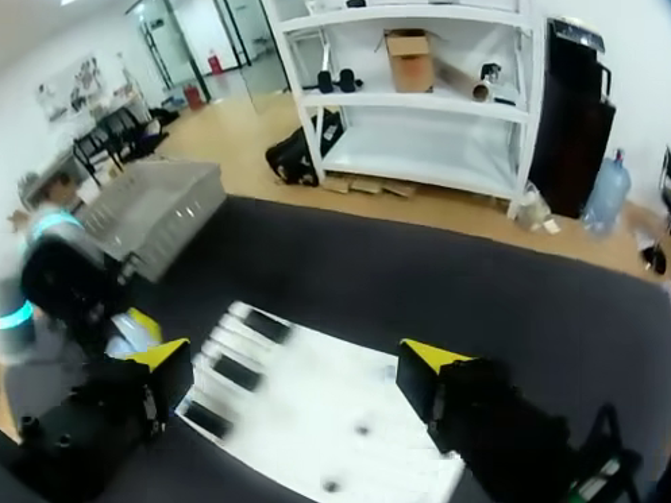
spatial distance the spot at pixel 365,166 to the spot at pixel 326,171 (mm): 288
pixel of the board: 335,429
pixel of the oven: Not in frame
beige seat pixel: Can't see any beige seat
